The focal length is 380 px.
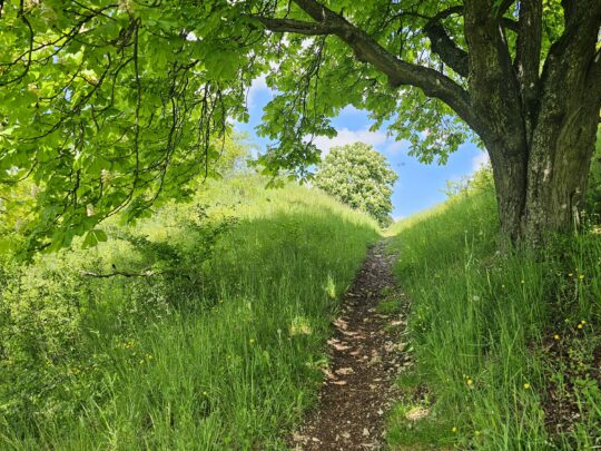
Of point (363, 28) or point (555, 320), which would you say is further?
point (363, 28)

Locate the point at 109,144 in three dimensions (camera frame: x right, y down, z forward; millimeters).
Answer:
(-2140, -921, 4596)

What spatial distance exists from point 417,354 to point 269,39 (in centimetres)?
595

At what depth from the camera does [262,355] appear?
15.1 feet

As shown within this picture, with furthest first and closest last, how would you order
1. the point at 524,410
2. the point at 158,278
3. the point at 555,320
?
the point at 158,278
the point at 555,320
the point at 524,410

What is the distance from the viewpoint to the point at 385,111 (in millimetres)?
8872

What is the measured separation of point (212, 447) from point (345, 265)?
5822 millimetres

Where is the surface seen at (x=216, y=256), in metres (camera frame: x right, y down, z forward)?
(-1.71, 0.65, 8.19)

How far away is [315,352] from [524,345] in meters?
2.62

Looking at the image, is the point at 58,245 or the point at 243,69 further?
the point at 243,69

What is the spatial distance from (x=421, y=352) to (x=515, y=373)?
1377 millimetres

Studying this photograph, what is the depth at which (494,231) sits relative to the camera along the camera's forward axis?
7014mm

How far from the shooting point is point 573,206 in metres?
4.58

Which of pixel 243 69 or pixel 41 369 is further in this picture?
pixel 243 69

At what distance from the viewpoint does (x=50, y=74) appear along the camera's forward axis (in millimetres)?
4296

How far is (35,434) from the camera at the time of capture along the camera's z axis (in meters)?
4.35

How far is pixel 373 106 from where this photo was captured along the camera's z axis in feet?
26.1

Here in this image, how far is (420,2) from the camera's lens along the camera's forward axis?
22.0 ft

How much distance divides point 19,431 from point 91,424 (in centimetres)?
84

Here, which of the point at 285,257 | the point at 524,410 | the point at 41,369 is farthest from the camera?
the point at 285,257

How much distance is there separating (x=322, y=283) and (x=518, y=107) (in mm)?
4306

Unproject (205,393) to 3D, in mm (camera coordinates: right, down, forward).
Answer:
(-957, 1722, 4051)

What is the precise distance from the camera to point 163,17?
147 inches
